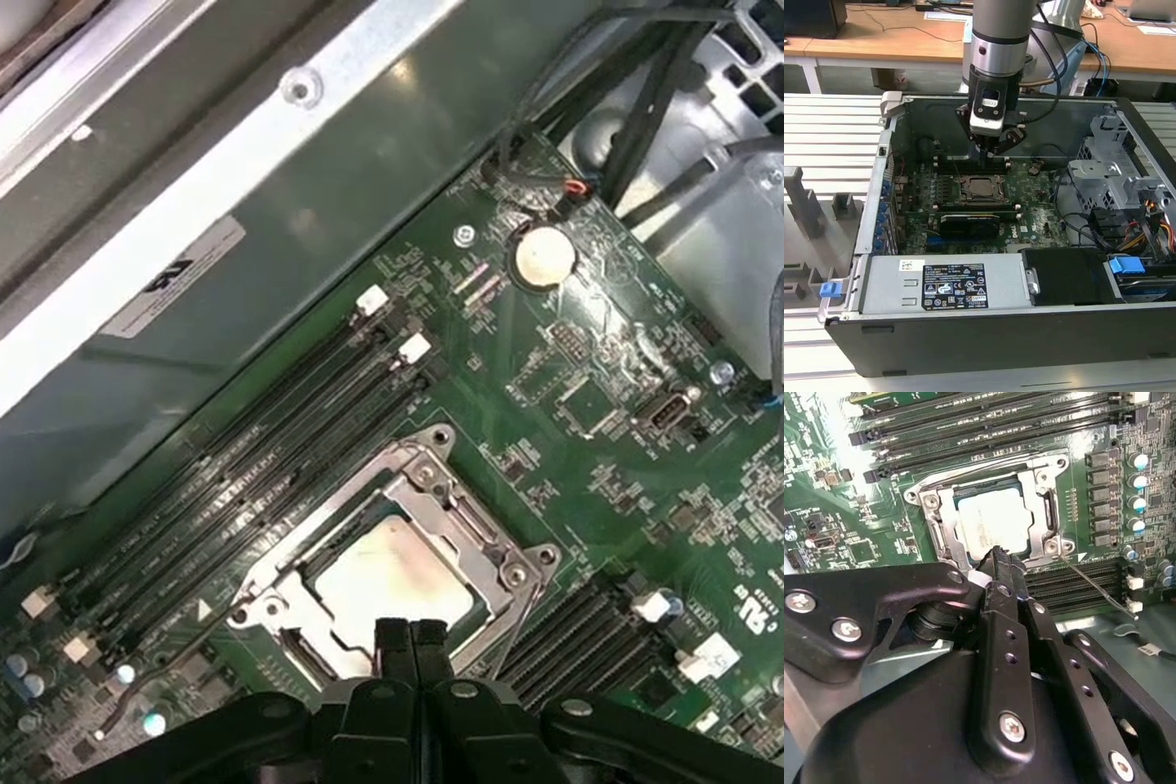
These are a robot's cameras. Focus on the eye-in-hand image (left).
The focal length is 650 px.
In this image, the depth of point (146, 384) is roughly 15.6 centimetres.
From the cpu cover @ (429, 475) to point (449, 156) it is 10.2 centimetres.
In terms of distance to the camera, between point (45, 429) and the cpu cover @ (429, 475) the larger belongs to the cpu cover @ (429, 475).
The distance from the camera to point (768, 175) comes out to 23.8 centimetres.
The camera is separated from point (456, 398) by 22.5 centimetres.
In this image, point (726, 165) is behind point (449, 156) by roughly 4.1 centimetres.
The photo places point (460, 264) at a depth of 22.5 centimetres.
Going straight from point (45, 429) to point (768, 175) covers 25.0 centimetres.
